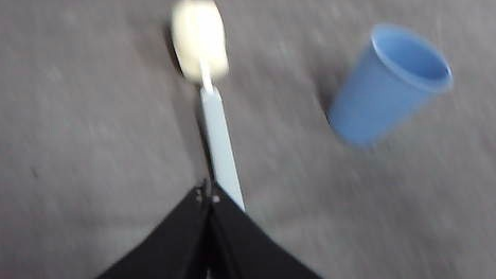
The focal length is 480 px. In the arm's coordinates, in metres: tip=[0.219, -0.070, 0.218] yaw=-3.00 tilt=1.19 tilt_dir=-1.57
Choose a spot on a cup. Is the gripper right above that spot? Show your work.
Cup: pixel (365, 98)
Going straight down, the gripper lands: below the image
Gap right in the image ≈ 0.208 m
Gap up in the image ≈ 0.256 m
Image right, in the arm's axes = (cos(yaw), sin(yaw)) = (cos(-3.00), sin(-3.00)) = (-0.990, -0.141)
Image up, in the arm's axes = (-sin(yaw), cos(yaw)) = (0.141, -0.990)
Move = gap right × image right + gap up × image up = 0.208 × (-0.990, -0.141) + 0.256 × (0.141, -0.990) = (-0.170, -0.283) m
New position = tip + move = (0.219, -0.070) + (-0.170, -0.283) = (0.049, -0.353) m
Distance to move = √((-0.170)² + (-0.283)²) = 0.330 m
Lined up (within 0.02 m)? 0.330 ≥ 0.02, so no
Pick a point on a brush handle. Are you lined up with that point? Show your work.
Brush handle: pixel (226, 177)
Going straight down, the gripper lands: below the image
Gap right in the image ≈ 0.080 m
Gap up in the image ≈ 0.164 m
Image right, in the arm's axes = (cos(yaw), sin(yaw)) = (cos(-3.00), sin(-3.00)) = (-0.990, -0.141)
Image up, in the arm's axes = (-sin(yaw), cos(yaw)) = (0.141, -0.990)
Move = gap right × image right + gap up × image up = 0.080 × (-0.990, -0.141) + 0.164 × (0.141, -0.990) = (-0.056, -0.174) m
New position = tip + move = (0.219, -0.070) + (-0.056, -0.174) = (0.163, -0.244) m
Distance to move = √((-0.056)² + (-0.174)²) = 0.183 m
Lined up (within 0.02 m)? 0.183 ≥ 0.02, so no
